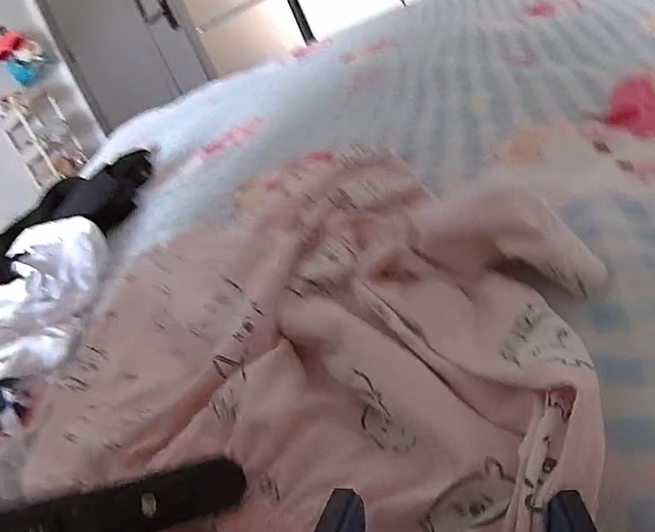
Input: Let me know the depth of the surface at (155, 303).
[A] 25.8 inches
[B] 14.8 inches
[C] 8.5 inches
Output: B
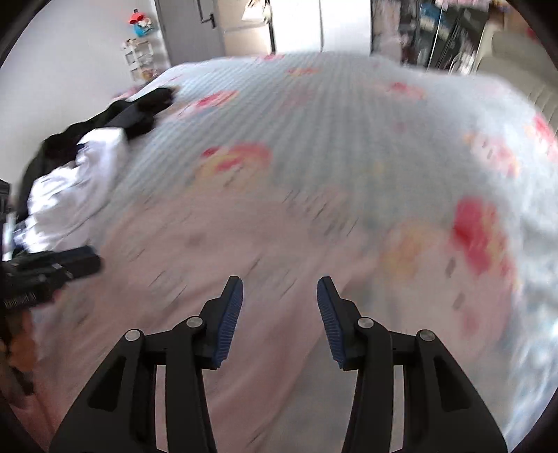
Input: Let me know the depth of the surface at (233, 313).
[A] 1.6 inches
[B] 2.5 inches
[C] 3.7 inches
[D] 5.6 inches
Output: C
